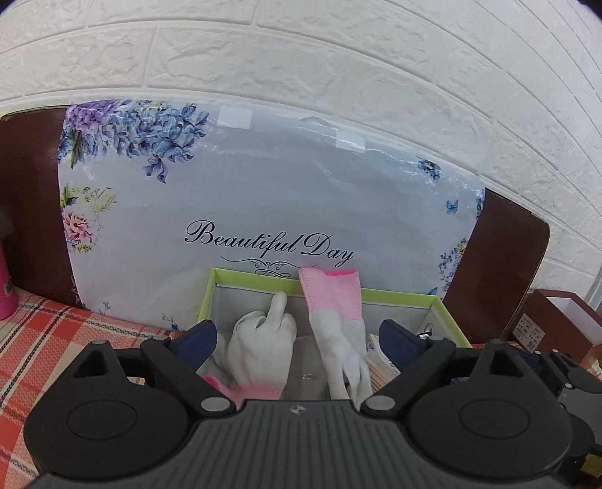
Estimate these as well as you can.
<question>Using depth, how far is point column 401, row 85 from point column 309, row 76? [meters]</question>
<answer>0.097 meters.</answer>
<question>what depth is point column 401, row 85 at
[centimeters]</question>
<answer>23.7 centimeters.</answer>
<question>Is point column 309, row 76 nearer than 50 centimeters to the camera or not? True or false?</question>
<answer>True.</answer>
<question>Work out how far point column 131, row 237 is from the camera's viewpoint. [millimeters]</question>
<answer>254 millimeters.</answer>
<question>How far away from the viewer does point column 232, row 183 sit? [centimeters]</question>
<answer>24.6 centimeters.</answer>
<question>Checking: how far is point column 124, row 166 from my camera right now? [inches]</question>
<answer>8.7 inches.</answer>
